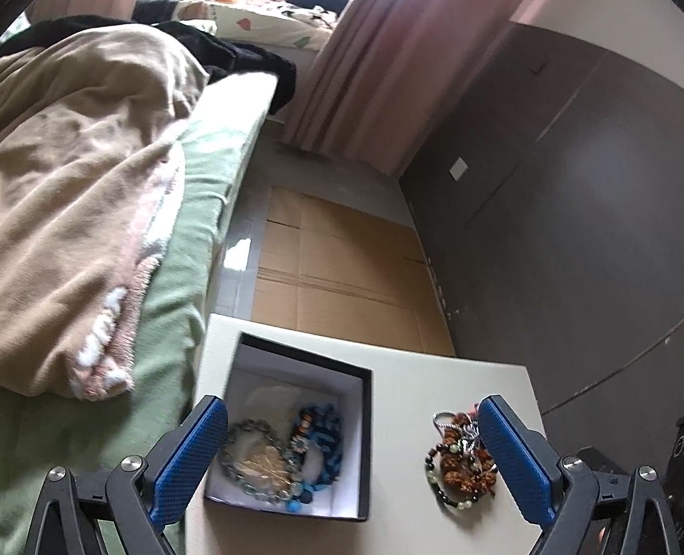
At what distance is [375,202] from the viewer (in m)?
1.455

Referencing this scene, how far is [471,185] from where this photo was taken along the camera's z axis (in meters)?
1.129

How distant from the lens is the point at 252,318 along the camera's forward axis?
0.791 metres

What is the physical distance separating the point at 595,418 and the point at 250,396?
746mm

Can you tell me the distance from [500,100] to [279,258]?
1101mm

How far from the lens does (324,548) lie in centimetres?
16.6

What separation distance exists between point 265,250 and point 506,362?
818 millimetres

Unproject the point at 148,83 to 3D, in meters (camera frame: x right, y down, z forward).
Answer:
(-0.271, -0.283, 0.308)

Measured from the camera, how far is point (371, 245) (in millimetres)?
1217

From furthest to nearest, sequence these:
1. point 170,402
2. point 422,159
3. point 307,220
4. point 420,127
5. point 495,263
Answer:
point 422,159 > point 420,127 > point 307,220 > point 495,263 > point 170,402

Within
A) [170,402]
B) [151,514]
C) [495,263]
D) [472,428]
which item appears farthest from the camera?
[495,263]

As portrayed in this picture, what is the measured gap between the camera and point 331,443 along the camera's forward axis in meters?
0.216

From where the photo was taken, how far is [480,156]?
1.101m

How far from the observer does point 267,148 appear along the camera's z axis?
4.593 ft

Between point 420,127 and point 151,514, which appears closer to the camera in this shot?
point 151,514

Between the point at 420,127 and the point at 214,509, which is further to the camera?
the point at 420,127

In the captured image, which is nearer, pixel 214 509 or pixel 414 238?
pixel 214 509

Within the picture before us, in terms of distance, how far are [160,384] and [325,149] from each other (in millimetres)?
1434

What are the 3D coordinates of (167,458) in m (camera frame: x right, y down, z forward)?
(-0.049, 0.049, 0.065)

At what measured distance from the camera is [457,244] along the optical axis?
1142mm

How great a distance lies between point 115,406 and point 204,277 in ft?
0.572

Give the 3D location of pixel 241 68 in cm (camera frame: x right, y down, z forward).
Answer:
(-31.6, -66.6, 77.1)

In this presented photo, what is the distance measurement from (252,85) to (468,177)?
0.885 metres
